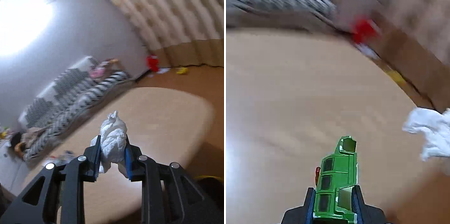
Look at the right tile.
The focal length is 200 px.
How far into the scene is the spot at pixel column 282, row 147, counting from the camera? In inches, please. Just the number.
9.8
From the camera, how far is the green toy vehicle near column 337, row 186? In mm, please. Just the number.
106
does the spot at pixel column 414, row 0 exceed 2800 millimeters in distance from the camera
no
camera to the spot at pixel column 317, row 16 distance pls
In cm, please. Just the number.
96.7
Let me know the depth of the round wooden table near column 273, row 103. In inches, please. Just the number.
12.0
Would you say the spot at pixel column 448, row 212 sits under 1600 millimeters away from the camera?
yes
